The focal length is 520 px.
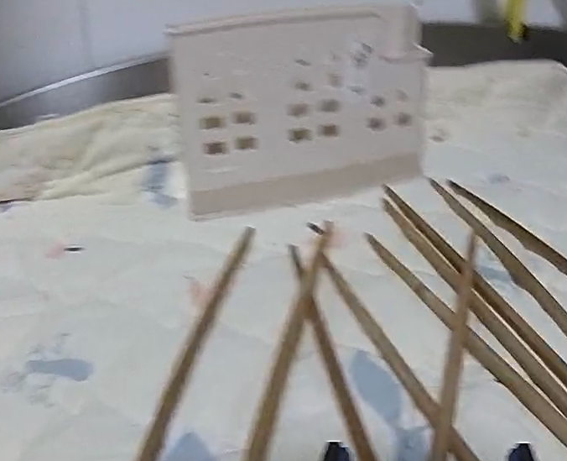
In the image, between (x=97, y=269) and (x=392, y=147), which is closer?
(x=97, y=269)

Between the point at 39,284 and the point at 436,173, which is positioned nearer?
the point at 39,284

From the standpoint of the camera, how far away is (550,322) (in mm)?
246

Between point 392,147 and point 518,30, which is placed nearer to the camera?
point 392,147

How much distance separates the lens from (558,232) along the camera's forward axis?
32.6 centimetres

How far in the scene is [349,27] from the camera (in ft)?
1.127

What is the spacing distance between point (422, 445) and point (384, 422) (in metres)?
0.020

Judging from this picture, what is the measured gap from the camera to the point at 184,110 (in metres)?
0.355

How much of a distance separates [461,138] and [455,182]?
0.114 metres

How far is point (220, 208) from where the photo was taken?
39.1 centimetres

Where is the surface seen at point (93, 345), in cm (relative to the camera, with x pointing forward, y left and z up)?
(27.9, 11.2, -5.9)

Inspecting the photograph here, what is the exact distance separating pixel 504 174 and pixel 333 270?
20.9 cm

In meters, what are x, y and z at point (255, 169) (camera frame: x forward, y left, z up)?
(0.382, 0.022, 0.045)

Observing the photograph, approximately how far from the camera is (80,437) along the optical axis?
222 millimetres

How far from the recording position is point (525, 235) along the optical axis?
0.318 meters

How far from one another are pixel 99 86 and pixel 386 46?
24.6 cm

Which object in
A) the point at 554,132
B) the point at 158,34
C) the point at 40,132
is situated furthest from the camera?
the point at 554,132

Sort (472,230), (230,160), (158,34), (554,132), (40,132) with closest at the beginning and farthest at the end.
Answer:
(472,230) < (230,160) < (40,132) < (158,34) < (554,132)

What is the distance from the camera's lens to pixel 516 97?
534 mm

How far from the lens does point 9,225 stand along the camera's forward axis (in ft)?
1.342

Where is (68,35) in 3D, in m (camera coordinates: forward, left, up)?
(0.424, 0.206, 0.181)

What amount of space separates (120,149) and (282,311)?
0.787 feet

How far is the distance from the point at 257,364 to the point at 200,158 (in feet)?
0.581
